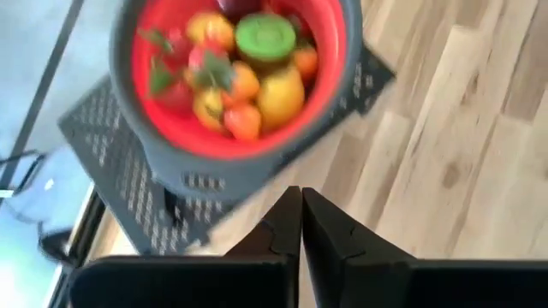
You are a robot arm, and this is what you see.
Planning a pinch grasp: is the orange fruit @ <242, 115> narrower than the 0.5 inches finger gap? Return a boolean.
False
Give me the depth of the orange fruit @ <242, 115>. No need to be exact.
Approximately 9 inches
